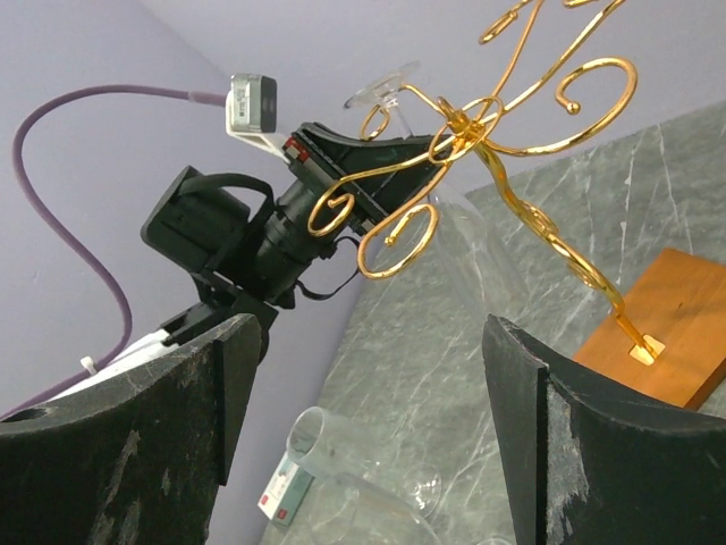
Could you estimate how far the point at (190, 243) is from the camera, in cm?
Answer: 38.4
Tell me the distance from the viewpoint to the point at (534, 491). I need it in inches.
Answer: 3.8
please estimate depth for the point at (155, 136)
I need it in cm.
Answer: 78.3
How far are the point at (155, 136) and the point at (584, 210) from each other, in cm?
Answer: 64.9
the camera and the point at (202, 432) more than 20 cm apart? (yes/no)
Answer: No.
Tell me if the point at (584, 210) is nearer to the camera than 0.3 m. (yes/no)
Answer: No.
